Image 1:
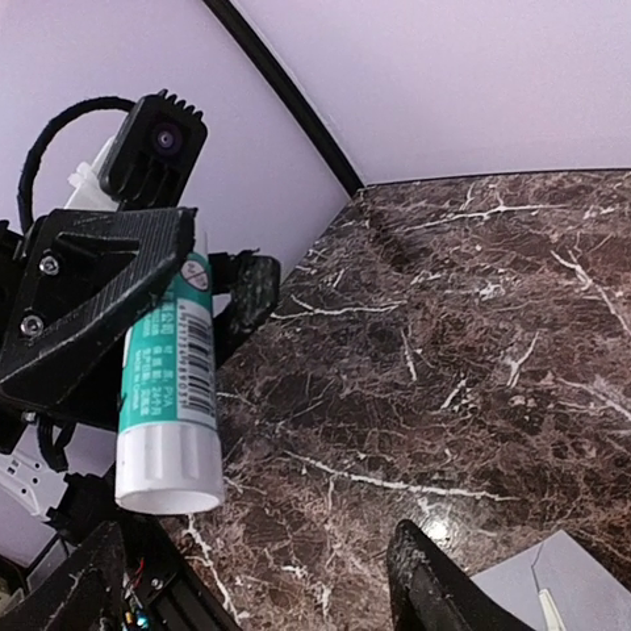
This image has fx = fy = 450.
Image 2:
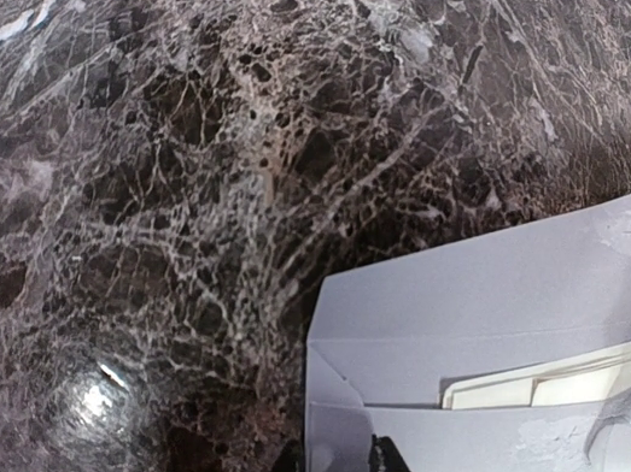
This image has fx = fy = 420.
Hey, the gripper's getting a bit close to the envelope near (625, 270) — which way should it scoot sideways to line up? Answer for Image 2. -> right
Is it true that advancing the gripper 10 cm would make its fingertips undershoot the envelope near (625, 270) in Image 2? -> no
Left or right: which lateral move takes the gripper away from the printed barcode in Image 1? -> right
